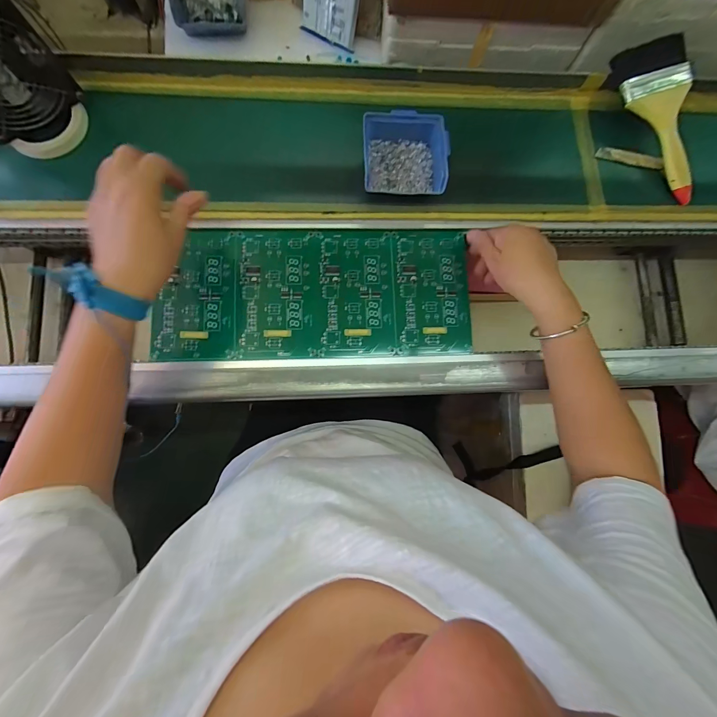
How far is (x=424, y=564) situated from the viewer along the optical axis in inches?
8.93

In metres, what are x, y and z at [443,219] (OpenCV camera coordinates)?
(0.116, -0.189, 0.459)

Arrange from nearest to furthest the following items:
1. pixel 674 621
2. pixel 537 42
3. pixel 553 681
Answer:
pixel 553 681 → pixel 674 621 → pixel 537 42

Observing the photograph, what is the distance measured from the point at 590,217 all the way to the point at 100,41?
0.951m

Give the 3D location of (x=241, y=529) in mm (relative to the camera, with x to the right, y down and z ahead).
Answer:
(-91, 133, 264)

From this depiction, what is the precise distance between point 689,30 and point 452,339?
0.624 metres

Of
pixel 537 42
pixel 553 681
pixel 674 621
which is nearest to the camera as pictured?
pixel 553 681

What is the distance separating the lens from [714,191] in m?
0.780

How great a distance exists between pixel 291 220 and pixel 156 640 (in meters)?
0.433

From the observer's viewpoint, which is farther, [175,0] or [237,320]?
[175,0]

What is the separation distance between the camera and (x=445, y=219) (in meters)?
0.459

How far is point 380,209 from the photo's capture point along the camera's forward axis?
1.503ft

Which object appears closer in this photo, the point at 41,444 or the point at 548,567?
the point at 548,567

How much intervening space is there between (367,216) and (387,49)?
291 millimetres

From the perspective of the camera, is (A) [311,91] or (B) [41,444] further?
(A) [311,91]

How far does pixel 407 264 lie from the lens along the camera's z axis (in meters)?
0.458

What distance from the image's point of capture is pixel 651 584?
0.236 m

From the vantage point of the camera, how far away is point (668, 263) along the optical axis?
0.599m

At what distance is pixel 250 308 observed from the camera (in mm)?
431

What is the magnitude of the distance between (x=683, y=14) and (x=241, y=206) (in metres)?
0.711

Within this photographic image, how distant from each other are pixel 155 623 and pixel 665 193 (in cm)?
78.0

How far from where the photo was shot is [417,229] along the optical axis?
18.34 inches

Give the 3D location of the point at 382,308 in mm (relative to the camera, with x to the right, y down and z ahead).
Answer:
(32, -66, 445)
